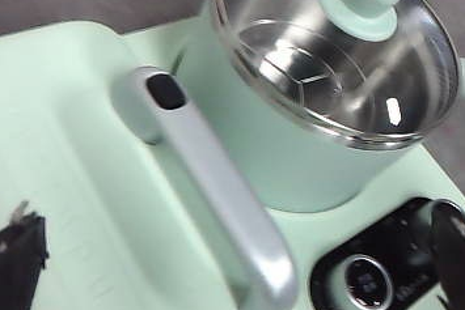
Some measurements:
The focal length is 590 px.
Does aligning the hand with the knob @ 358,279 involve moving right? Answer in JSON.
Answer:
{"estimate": true}
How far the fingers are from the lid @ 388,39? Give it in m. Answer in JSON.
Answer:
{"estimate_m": 0.253}
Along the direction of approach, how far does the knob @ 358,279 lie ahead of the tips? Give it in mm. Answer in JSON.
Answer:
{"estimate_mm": 166}
